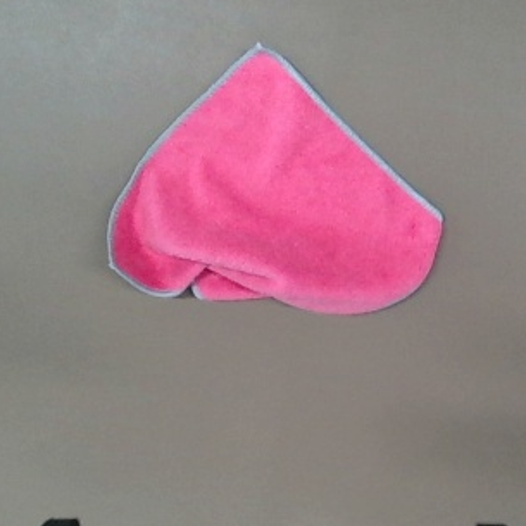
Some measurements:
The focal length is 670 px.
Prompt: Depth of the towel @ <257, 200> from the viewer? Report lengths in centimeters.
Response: About 53.3 centimeters from the camera.

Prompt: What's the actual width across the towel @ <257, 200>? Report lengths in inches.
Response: 8.2 inches

